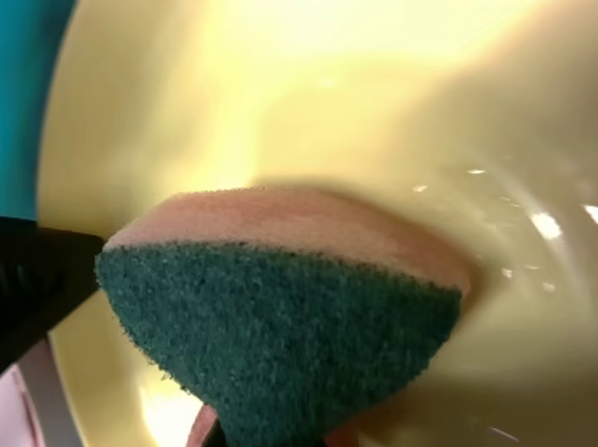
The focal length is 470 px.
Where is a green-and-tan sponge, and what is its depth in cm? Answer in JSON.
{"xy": [284, 294], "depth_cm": 6.7}
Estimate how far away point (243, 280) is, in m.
0.068
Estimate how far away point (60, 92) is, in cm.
12.1
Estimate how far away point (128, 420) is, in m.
0.149
